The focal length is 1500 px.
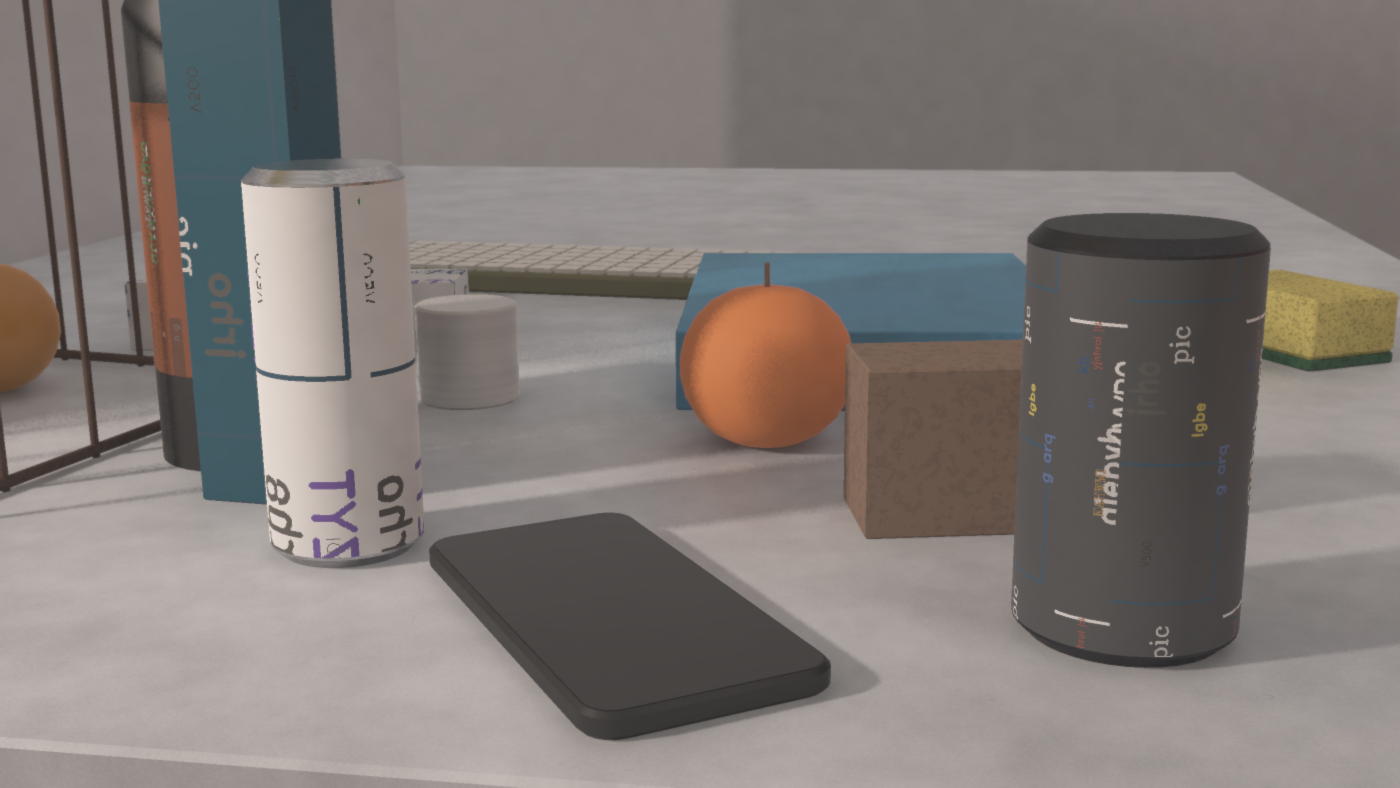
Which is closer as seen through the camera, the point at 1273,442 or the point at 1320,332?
the point at 1273,442

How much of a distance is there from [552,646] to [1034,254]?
17.5 cm

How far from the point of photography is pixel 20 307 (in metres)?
0.736

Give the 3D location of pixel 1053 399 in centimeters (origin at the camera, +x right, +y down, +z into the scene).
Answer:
(9.9, 0.2, 41.9)

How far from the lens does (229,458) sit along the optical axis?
0.576 m

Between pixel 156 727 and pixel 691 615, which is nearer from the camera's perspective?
pixel 156 727

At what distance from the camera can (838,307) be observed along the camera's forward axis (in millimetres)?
762

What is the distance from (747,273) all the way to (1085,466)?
1.545ft

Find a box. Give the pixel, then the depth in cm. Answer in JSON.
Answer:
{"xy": [932, 437], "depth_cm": 52.6}

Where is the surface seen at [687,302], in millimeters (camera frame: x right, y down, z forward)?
(-7, -48, 780)

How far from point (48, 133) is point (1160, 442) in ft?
3.532

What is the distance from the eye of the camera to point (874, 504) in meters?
0.530

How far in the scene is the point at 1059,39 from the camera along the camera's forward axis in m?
3.027

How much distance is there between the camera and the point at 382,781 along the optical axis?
371mm

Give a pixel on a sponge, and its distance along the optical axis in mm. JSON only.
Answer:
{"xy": [1326, 323], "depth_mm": 780}

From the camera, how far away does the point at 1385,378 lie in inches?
30.24

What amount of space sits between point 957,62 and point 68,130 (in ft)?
7.043

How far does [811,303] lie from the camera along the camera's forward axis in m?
0.631

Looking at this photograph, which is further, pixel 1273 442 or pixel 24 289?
pixel 24 289
